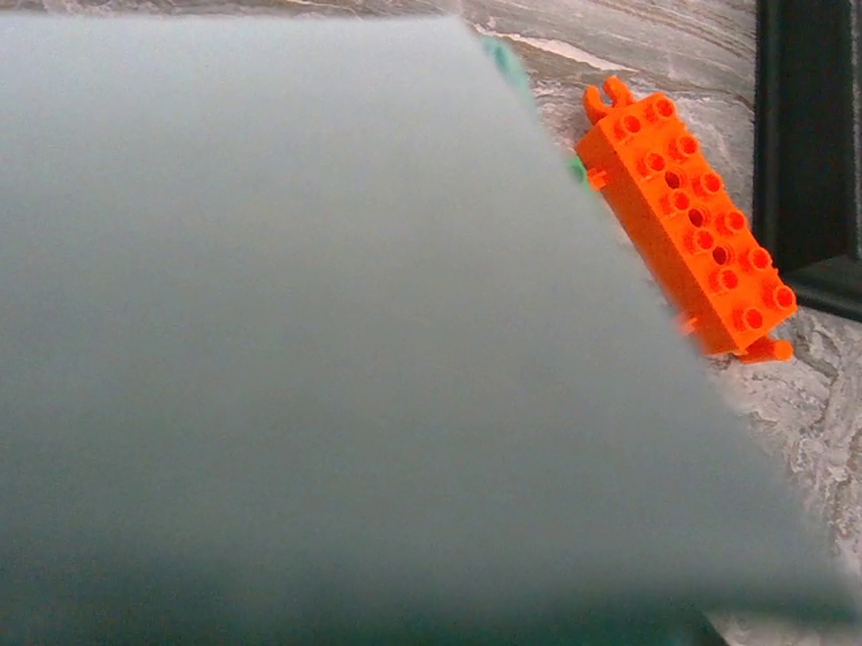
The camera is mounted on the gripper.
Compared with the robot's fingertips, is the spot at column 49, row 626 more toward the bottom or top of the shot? bottom
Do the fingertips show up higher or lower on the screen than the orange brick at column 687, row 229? lower
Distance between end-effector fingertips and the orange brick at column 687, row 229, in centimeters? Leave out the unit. 14.6
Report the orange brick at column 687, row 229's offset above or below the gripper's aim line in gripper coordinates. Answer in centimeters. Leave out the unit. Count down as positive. -2.3
